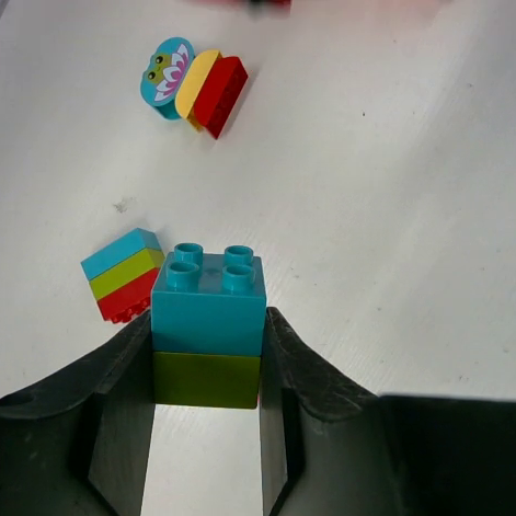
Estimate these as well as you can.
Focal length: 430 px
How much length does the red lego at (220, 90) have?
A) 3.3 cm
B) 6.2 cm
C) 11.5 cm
B
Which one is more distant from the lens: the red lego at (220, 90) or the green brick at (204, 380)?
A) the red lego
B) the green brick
A
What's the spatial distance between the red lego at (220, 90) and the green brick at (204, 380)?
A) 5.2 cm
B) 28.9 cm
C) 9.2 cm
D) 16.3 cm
B
